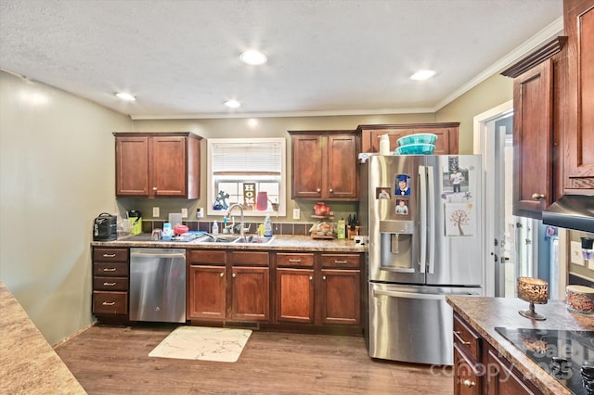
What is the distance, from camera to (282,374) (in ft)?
7.63

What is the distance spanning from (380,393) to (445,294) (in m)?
0.95

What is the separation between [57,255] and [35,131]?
1186 millimetres

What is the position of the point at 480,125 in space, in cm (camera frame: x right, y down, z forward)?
(169, -66, 259)

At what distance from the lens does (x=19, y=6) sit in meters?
1.57

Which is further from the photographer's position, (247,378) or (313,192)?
(313,192)

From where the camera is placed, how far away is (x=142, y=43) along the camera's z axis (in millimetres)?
1947

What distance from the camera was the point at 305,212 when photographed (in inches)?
145

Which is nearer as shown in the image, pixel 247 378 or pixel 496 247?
pixel 247 378

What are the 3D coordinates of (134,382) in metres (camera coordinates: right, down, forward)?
(-1.28, 1.46, 2.21)

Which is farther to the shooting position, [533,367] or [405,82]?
[405,82]

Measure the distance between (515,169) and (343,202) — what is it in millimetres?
2179

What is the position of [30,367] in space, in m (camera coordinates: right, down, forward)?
(-0.96, 0.61, 1.01)

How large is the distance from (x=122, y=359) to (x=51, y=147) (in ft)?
6.83

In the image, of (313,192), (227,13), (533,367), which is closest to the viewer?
(533,367)

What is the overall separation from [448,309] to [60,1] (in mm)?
3383

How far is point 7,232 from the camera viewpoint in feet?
7.66

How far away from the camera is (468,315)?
139 centimetres

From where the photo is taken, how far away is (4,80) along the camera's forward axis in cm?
231

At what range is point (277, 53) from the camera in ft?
6.85

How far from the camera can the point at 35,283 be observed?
256cm

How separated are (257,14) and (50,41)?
1.47 metres

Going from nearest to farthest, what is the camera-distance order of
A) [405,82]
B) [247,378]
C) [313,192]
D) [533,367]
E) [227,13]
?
[533,367], [227,13], [247,378], [405,82], [313,192]
